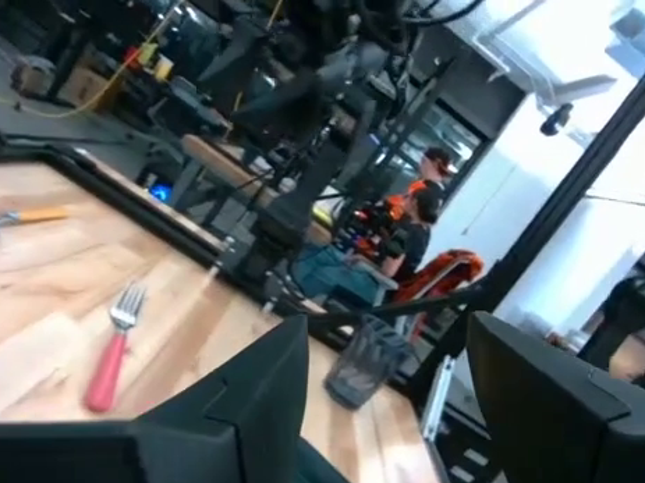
Up-down offset from the TCP line to the pink-red handle, per the wrist camera?
1: up 174 mm
2: down 174 mm
-> 2: down 174 mm
What's the along-axis gap between the gripper tips and the pink-red handle?
1: 221 mm
2: 131 mm
-> 1: 221 mm
How far to the left or right of where the gripper is pointing is the pink-red handle?
1: left 214 mm
2: right 214 mm
-> 1: left 214 mm
